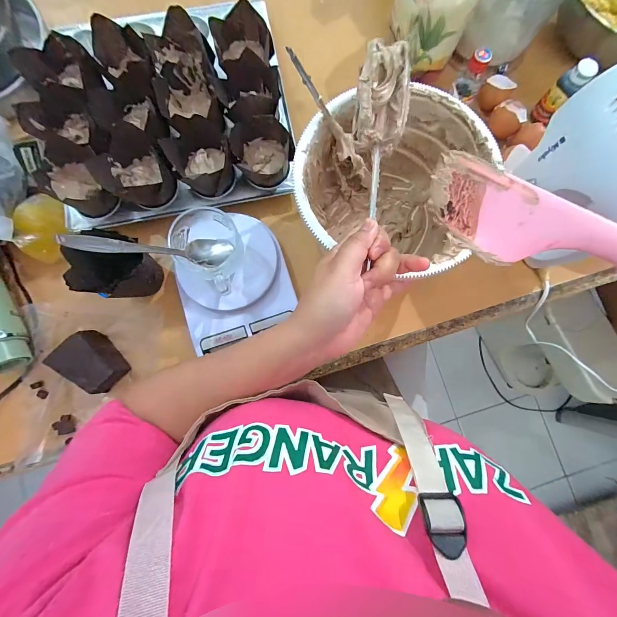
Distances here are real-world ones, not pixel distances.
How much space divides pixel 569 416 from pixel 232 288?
4.223 ft

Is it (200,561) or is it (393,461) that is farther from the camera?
(393,461)

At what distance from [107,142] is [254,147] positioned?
6.80 inches

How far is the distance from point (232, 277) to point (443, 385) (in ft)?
3.20

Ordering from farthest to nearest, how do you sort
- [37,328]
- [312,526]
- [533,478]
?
[533,478]
[37,328]
[312,526]

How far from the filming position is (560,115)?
28.4 centimetres

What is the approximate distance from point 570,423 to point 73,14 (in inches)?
66.55

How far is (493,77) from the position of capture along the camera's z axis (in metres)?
0.43

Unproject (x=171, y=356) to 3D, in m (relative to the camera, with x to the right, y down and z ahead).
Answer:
(-0.170, 0.060, 0.387)

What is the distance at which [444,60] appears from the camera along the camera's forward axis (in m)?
0.41

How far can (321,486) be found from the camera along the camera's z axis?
0.20 metres

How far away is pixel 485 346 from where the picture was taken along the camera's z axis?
43.14 inches

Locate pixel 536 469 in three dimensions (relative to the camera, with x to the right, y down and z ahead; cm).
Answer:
(80.5, 56.6, 105.3)

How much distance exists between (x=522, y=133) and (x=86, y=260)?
0.57 m

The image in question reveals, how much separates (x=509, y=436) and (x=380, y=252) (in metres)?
1.17

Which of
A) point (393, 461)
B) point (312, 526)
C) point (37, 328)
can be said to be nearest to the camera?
point (312, 526)

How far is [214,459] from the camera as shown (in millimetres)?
215

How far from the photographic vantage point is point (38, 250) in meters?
0.40

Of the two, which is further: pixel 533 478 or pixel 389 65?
pixel 533 478

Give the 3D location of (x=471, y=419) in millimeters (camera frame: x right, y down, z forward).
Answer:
(582, 395, 1074)

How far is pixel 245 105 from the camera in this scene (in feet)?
1.32

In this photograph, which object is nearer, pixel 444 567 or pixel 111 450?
pixel 444 567

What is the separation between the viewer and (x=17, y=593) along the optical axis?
0.15 meters
